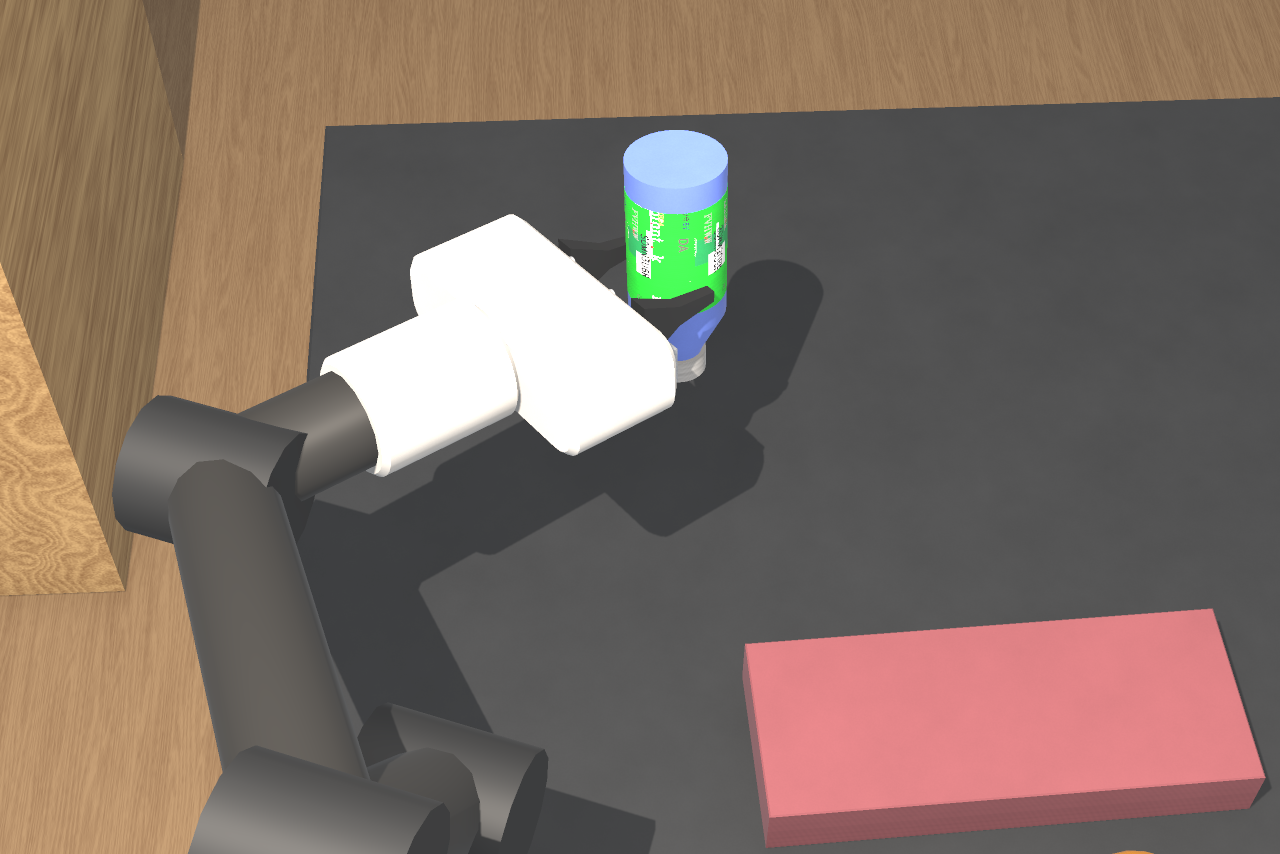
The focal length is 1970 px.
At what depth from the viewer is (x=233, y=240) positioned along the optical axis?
227.8 centimetres

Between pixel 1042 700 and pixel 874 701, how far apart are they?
3.45 inches

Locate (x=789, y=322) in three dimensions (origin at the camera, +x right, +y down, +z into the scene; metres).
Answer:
(0.093, -0.065, 1.233)

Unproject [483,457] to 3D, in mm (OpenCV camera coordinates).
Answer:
(-93, 18, 1169)

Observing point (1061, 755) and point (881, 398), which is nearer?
point (1061, 755)

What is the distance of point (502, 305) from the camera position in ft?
3.139

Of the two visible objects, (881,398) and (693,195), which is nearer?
(693,195)

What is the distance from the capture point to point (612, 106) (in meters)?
2.414

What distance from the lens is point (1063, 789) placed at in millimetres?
997

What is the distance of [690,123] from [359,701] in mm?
485

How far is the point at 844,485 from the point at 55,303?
890mm

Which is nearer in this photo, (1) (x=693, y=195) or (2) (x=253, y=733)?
(2) (x=253, y=733)

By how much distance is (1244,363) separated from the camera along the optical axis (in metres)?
1.213

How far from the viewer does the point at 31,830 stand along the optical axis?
182.6 cm

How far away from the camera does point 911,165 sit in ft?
4.321

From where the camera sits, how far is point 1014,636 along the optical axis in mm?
1052

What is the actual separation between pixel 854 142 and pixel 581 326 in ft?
1.468

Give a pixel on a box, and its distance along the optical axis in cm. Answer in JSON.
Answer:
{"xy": [996, 727], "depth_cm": 101.9}
